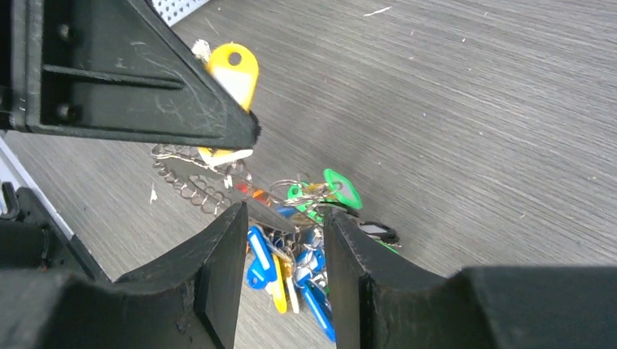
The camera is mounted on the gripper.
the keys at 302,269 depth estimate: 275 millimetres
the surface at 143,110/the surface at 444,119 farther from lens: The surface at 444,119
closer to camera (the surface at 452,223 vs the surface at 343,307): The surface at 343,307
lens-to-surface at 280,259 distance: 280 millimetres
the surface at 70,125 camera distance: 131 millimetres
